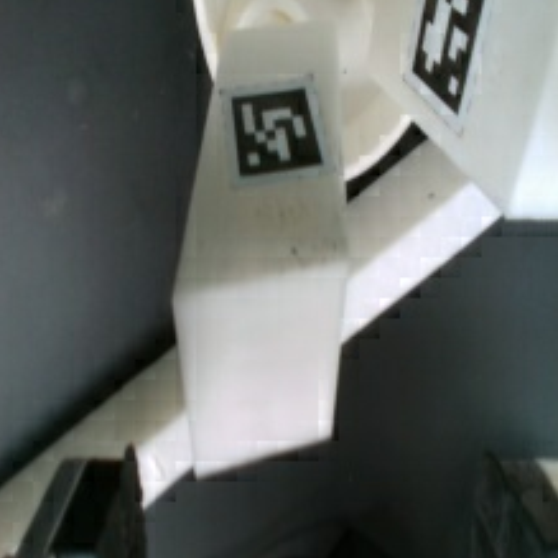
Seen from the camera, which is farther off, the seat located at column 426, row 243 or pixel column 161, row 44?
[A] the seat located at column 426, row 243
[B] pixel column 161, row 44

A

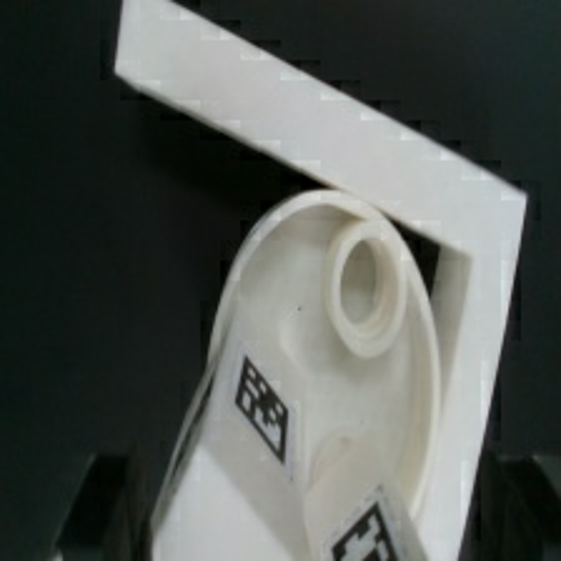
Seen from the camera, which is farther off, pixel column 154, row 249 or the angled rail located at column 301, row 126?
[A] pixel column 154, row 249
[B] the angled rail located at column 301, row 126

A

